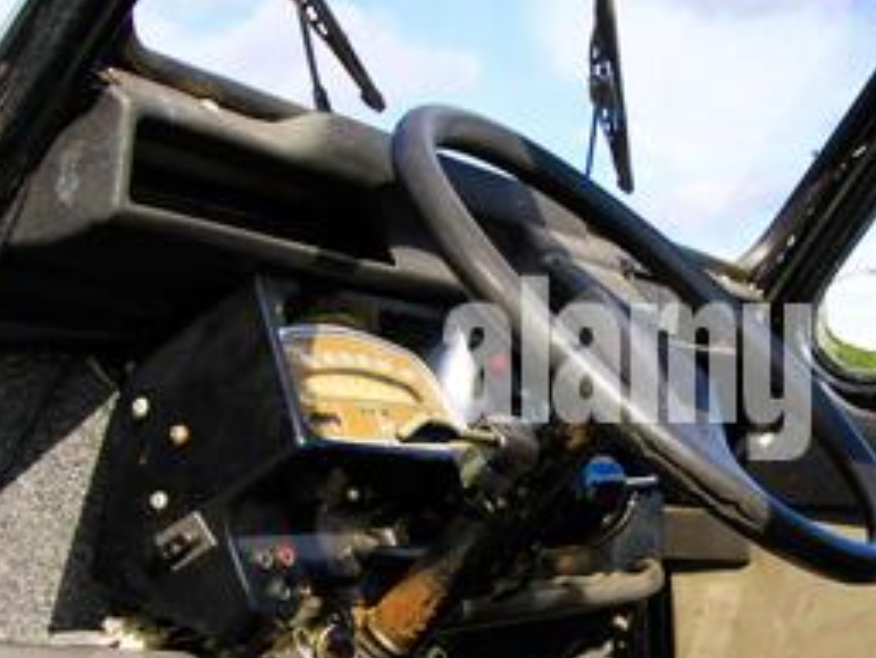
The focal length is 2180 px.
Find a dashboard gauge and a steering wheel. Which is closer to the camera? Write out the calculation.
Dashboard gauge: at (363, 390), depth ≈ 173.9 cm
Steering wheel: at (635, 421), depth ≈ 135.8 cm
Comparison: 135.8 < 173.9
Closer to the camera: steering wheel
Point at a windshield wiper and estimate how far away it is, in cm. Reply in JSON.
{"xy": [611, 93], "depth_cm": 192.4}
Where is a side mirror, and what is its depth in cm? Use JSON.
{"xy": [870, 315], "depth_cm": 224.2}
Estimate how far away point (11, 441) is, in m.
1.674
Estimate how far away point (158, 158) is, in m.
1.567
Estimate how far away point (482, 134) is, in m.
1.560
